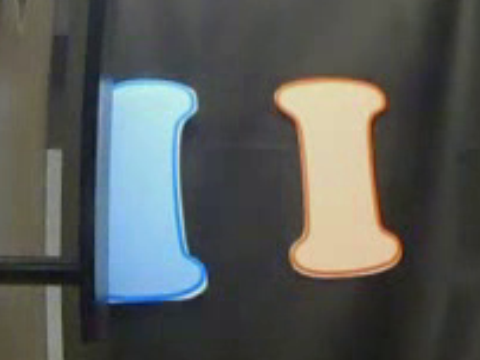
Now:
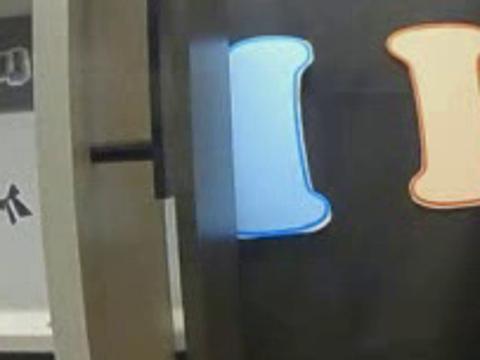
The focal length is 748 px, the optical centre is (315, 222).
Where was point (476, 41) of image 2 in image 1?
[369, 99]
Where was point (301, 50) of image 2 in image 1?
[184, 98]
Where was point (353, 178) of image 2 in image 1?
[231, 241]
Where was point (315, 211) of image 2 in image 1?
[190, 277]
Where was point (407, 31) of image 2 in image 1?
[297, 84]
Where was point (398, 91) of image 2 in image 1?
[283, 148]
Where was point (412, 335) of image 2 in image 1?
out of view
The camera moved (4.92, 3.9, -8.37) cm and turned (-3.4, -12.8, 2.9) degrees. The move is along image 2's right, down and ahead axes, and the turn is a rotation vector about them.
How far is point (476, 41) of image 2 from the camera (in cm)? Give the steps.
Same point in image 1: (369, 99)
Lens distortion: too large to triangulate
Depth: about 108.5 cm
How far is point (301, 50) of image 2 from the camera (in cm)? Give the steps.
Same point in image 1: (184, 98)
Lens distortion: too large to triangulate
Depth: about 97.1 cm
